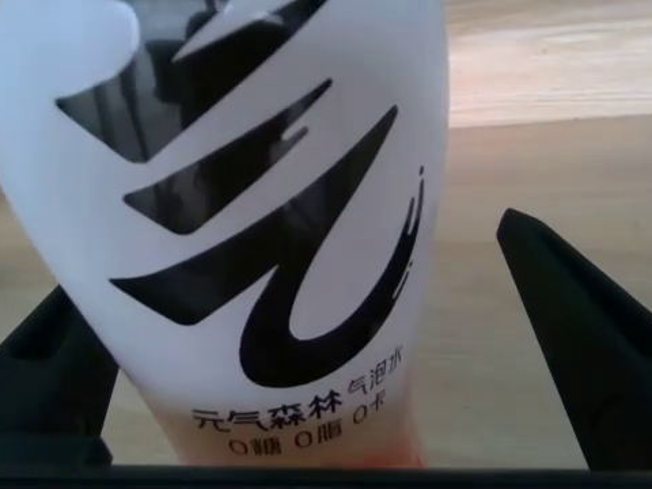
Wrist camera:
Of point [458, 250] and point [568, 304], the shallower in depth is point [568, 304].
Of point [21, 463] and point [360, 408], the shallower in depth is point [21, 463].
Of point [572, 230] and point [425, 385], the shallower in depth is point [425, 385].
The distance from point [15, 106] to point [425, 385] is 19.4 cm.
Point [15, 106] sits 4.6 cm from the camera.
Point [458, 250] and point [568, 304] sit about 19.7 cm from each other.
